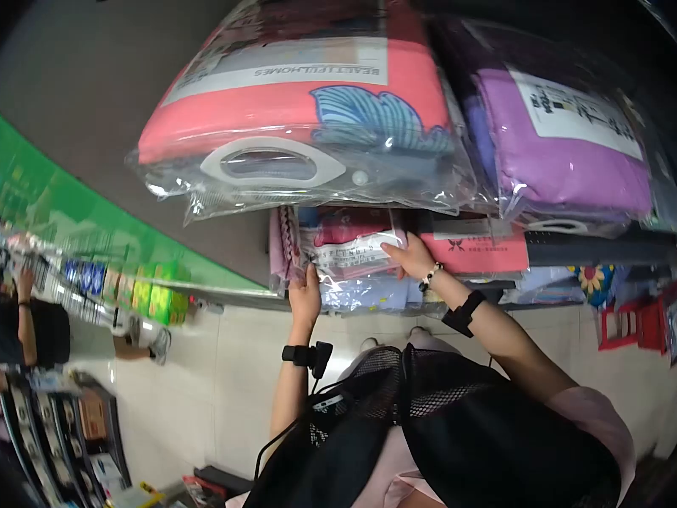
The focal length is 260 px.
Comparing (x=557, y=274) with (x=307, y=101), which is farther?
(x=557, y=274)

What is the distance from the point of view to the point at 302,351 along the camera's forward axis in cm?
41.3

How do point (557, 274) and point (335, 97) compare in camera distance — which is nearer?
point (335, 97)

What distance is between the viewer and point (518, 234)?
0.493 m

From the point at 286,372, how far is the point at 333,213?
0.328 m

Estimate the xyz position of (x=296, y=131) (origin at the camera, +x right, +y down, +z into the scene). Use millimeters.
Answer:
(-28, -80, 156)

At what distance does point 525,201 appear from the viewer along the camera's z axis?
0.188m

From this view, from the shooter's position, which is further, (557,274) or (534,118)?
(557,274)

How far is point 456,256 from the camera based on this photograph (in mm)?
505

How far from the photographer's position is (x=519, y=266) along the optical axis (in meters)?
0.487

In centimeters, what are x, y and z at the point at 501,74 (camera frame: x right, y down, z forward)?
(16.8, -18.5, 18.0)

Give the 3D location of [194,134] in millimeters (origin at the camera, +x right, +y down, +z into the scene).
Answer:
(-111, -91, 162)

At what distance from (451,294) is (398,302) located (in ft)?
1.499

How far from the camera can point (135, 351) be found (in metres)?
1.094

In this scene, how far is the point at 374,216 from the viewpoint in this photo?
0.500 m

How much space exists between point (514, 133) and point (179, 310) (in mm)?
1460

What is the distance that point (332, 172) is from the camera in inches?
6.87

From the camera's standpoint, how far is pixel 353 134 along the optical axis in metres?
0.156

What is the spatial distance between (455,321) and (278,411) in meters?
0.332

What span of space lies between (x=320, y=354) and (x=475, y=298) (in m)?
0.283

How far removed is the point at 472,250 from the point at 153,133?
0.565 m
